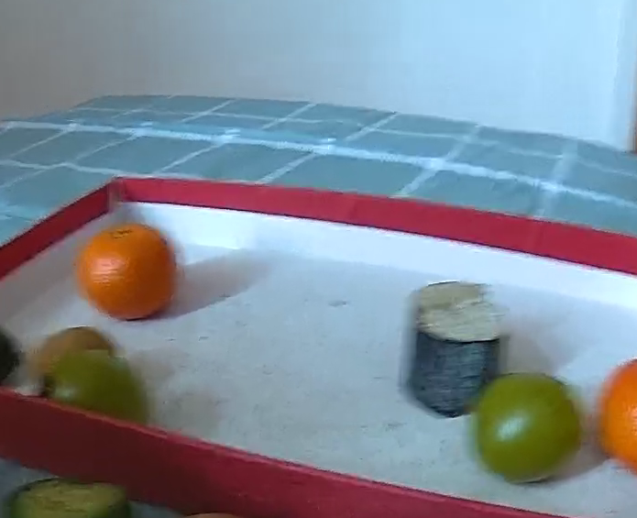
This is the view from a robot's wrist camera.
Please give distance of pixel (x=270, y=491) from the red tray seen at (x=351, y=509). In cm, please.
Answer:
2.1
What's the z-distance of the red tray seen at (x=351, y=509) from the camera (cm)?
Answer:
15.6
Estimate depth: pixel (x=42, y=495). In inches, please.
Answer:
5.3
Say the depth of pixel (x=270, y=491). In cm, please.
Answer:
16.2
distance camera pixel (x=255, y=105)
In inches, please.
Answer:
28.2
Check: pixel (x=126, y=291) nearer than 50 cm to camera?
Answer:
Yes.
